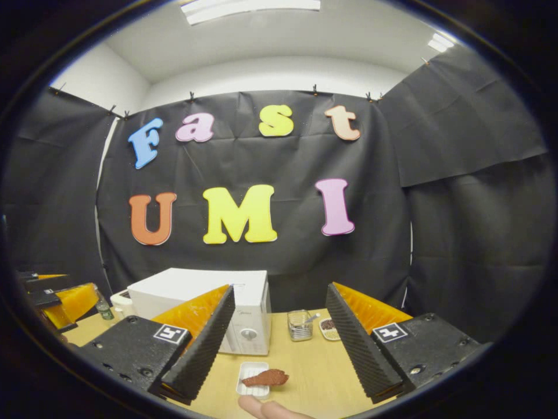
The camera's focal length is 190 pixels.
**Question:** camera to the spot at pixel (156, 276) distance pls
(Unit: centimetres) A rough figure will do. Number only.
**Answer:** 50

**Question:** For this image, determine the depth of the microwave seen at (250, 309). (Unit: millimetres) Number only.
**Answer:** 360

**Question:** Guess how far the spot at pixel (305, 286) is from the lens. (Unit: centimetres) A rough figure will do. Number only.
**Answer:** 77

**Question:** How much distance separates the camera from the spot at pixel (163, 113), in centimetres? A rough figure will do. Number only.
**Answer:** 86

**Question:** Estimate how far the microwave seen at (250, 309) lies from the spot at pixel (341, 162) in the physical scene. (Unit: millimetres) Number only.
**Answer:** 833

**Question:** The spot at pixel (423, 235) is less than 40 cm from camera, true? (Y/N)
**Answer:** N

